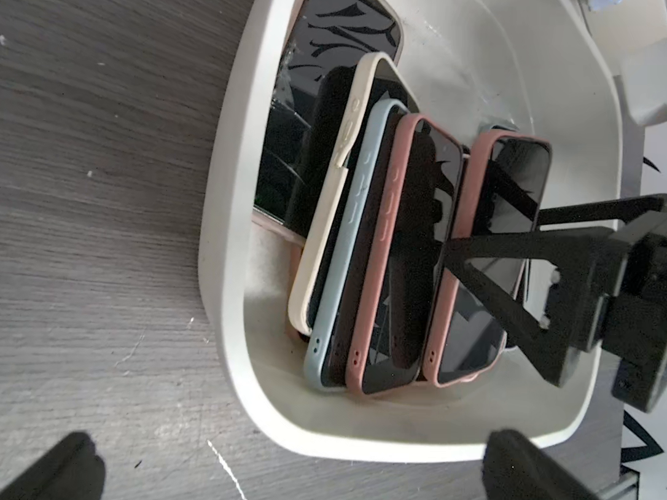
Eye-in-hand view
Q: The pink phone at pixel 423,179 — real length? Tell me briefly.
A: Around 14.1 centimetres, longest side.
